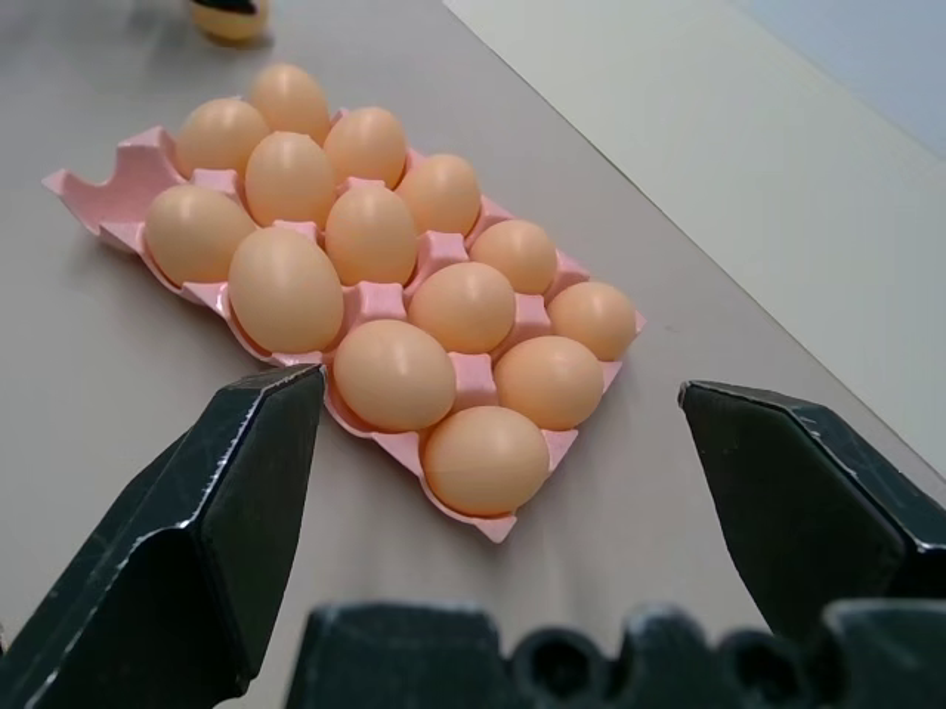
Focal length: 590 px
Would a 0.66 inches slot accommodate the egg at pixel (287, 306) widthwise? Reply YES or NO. NO
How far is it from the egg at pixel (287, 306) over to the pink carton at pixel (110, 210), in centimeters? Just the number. 10.3
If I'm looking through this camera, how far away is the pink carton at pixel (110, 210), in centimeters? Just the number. 24.0
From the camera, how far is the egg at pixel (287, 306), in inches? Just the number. 8.0
